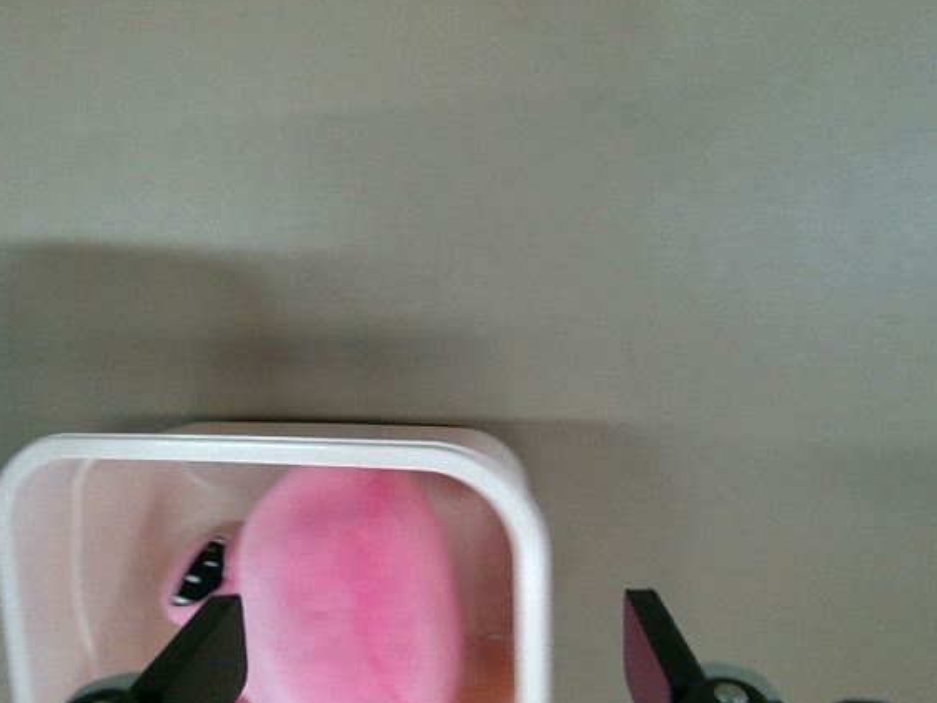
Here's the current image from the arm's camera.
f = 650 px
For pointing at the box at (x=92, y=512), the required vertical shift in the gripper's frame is down.
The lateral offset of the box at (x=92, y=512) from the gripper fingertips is 10 inches left.
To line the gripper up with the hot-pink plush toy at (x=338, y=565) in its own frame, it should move 3 inches left and 3 inches down.
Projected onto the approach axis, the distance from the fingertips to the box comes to 10 inches.
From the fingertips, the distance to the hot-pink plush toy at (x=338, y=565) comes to 8 inches.
